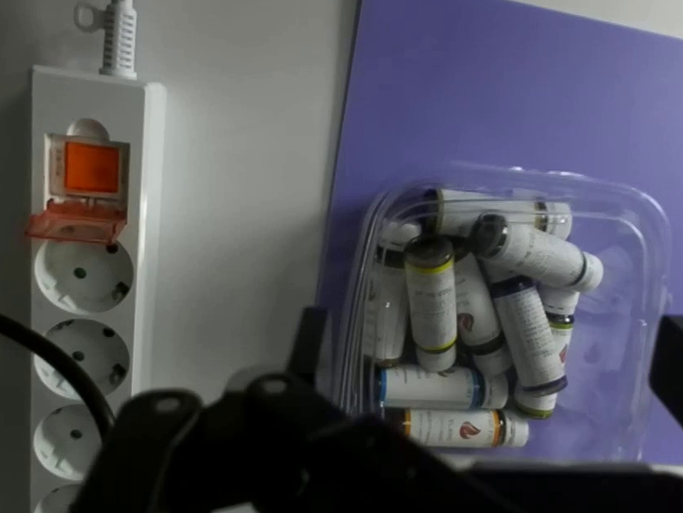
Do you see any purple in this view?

Yes, there's a purple surface.

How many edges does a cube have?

A cube has 12 edges.

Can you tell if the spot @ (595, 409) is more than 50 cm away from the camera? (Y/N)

N.

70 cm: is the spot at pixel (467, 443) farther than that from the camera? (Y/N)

N.

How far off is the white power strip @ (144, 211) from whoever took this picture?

27.3 cm.

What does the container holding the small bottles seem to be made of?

It seems to be made of clear plastic.

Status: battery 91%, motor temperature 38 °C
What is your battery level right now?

It's at 91%.

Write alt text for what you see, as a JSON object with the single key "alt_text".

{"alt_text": "A clear container of small labelled bottles on a purple surface, beside a white power strip with an orange switch"}

